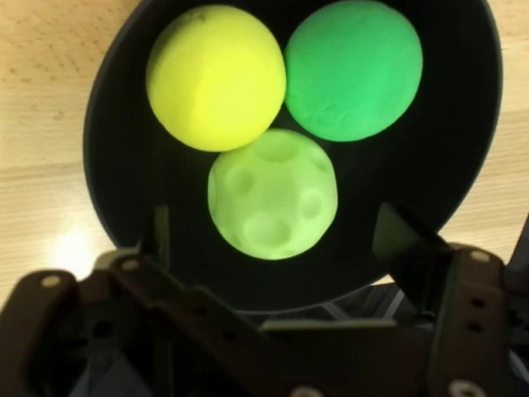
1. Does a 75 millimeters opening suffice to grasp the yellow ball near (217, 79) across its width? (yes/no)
Yes
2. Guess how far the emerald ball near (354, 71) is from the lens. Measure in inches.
About 6.8 inches
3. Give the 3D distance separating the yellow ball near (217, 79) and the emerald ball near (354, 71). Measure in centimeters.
About 5.5 centimeters
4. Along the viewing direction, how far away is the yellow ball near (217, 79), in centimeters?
About 16.7 centimeters
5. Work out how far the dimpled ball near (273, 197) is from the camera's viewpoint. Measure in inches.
About 7.5 inches
